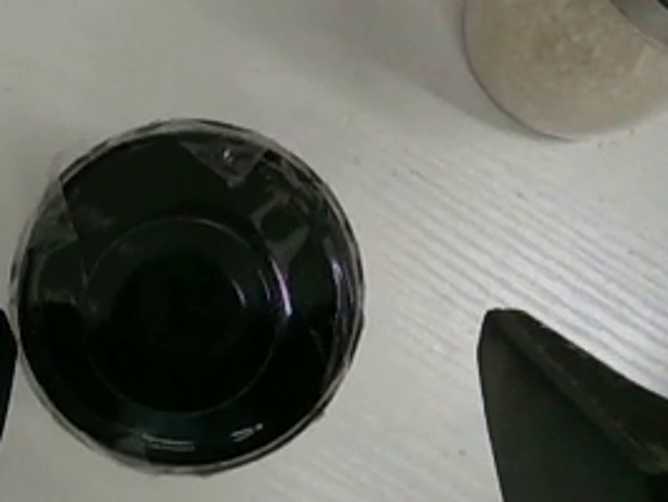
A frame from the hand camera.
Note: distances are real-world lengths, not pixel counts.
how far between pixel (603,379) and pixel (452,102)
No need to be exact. 168 millimeters
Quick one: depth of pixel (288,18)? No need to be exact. 268 millimeters
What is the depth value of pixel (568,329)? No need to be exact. 275 millimeters
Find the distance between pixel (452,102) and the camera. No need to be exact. 272 millimeters
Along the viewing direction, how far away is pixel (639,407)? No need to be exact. 104 millimeters
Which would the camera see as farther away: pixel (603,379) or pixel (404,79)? pixel (404,79)
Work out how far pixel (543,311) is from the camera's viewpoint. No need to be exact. 274 millimeters
